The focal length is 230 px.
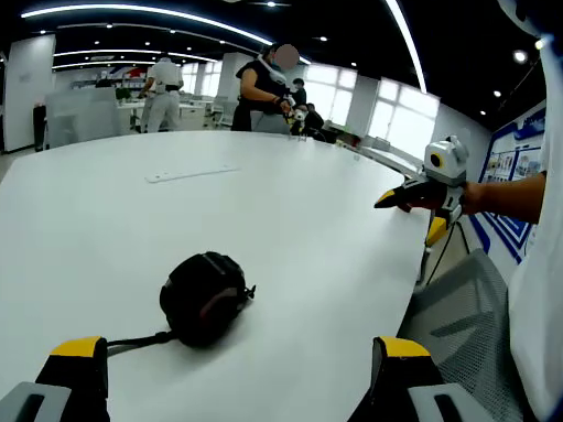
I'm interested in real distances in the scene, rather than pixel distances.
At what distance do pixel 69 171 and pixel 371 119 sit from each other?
6.294m

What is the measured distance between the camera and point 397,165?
9.132 feet

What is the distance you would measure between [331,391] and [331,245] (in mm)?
292

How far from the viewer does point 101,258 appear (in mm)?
251

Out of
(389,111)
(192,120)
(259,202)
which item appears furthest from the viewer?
(389,111)

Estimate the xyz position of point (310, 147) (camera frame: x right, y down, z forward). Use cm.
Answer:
(19.5, -42.4, 150.0)

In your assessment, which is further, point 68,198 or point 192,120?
point 192,120

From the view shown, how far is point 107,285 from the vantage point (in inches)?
8.56

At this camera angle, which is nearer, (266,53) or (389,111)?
(266,53)

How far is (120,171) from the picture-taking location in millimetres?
519

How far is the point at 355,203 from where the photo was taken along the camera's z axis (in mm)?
717

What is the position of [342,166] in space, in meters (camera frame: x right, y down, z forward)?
(0.326, -0.237, 1.203)

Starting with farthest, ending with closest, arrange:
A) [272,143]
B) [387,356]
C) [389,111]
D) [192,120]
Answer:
[389,111], [192,120], [272,143], [387,356]

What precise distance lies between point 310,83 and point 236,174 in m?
6.542

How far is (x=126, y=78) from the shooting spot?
15.150ft

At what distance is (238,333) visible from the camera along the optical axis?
227 millimetres

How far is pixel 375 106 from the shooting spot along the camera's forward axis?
5344 millimetres

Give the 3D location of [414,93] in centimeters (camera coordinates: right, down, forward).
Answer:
(343.9, -301.5, 462.6)

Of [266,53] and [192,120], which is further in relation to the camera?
[192,120]

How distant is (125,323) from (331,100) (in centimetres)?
669.4

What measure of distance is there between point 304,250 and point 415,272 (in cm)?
27.0

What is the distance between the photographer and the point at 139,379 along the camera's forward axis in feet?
0.459

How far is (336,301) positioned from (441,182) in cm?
27.4
